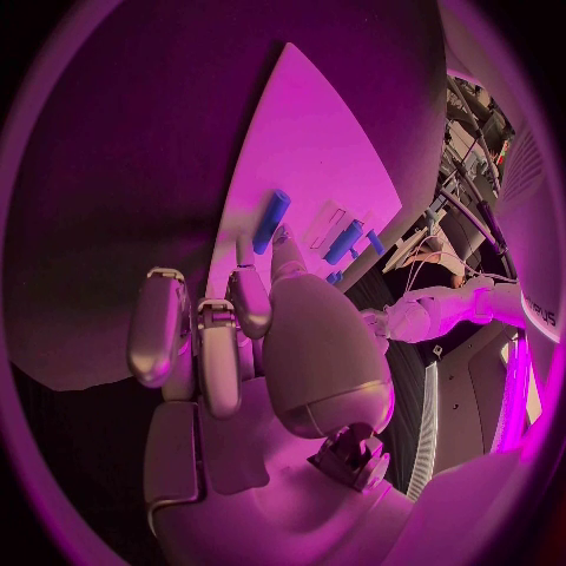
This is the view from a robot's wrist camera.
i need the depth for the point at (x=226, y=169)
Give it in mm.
about 88 millimeters

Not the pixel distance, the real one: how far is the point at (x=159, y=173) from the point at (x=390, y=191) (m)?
about 0.306 meters

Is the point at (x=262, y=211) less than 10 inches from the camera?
yes

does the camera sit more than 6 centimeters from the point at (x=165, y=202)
yes

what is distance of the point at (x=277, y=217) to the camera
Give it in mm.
about 121 millimeters

